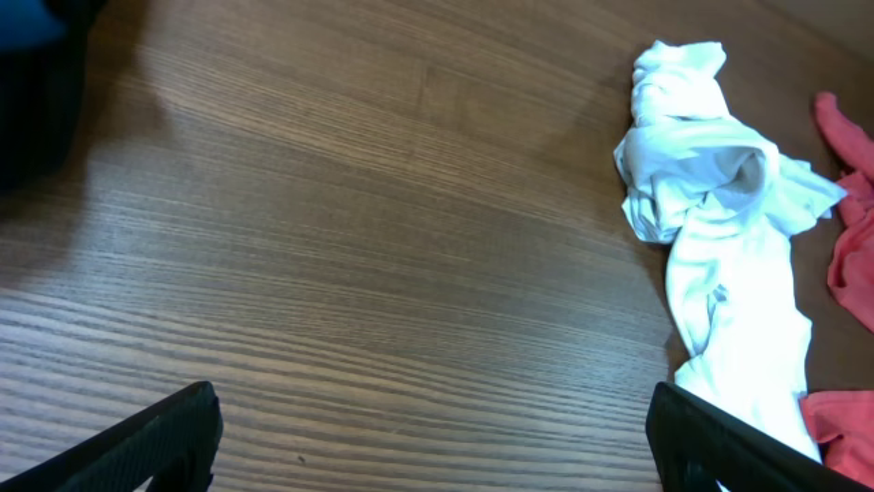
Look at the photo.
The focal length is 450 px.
Operator: Sideways adjustment for the white garment at x=724, y=197, in centimeters? Positive means right.
Robot: 25.1
Operator: How far past the fingertips, in the pointing direction, is the white garment at x=724, y=197, in centimeters?
Robot: 29.4
